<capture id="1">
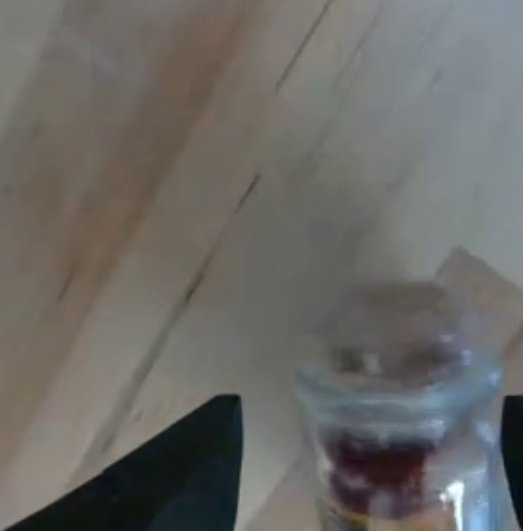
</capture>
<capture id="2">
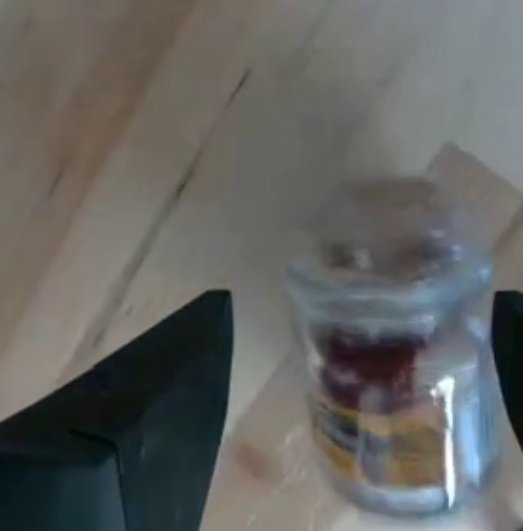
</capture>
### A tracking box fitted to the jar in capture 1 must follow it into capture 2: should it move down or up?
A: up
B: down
A

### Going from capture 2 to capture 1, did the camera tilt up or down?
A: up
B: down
A

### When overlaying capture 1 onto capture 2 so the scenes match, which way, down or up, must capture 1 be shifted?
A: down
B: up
B

